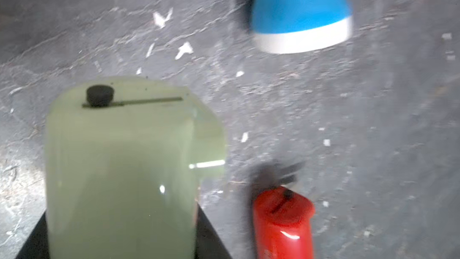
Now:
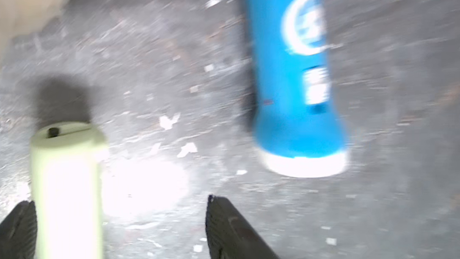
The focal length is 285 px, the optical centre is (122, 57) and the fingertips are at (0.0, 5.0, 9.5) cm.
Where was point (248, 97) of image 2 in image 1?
out of view
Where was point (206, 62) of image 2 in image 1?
out of view
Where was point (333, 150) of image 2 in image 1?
[336, 17]
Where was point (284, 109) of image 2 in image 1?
out of view
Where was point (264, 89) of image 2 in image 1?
out of view
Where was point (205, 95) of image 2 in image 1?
out of view
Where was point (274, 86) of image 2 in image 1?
out of view
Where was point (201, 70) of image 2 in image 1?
out of view
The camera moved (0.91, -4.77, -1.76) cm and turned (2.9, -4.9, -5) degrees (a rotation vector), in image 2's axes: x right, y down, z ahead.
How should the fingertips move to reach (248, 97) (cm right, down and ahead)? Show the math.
Same point in image 1: out of view, so can't triangulate
Estimated depth ≈ 18.8 cm
Right of the camera ≈ 8.4 cm
Down from the camera ≈ 2.5 cm
Offset = (right, down, depth) - fingertips = (8.4, 2.5, 18.8) - (0.0, 5.0, 9.5) = (8.4, -2.5, 9.3) cm
Between the fingers? no
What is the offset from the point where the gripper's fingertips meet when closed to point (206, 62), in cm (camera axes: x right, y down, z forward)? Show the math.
Same point in image 1: out of view, so can't triangulate
Estimated depth ≈ 17.7 cm
Right of the camera = (x - centre x) × depth / focal length = (206 - 122) × 17.7 / 285 = 5.2 cm
Down from the camera = (y - centre y) × depth / focal length = (62 - 57) × 17.7 / 285 = 0.3 cm
Offset = (right, down, depth) - fingertips = (5.2, 0.3, 17.7) - (0.0, 5.0, 9.5) = (5.2, -4.7, 8.2) cm
Between the fingers? no
